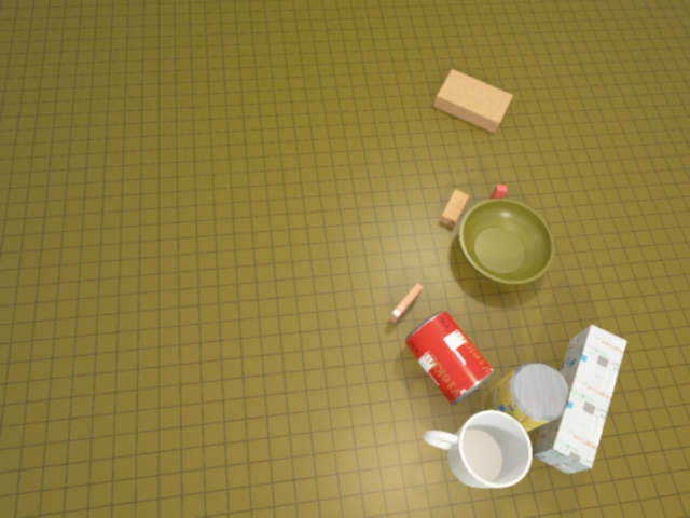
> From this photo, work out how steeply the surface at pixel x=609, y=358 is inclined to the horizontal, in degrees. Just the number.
0
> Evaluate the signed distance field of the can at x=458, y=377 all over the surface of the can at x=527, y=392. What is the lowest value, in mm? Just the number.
11
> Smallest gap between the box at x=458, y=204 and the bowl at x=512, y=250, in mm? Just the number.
14
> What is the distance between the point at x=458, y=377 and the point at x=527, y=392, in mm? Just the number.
88
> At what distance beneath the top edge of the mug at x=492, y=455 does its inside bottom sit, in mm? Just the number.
84
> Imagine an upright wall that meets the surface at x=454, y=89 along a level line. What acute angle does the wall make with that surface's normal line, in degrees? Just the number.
0
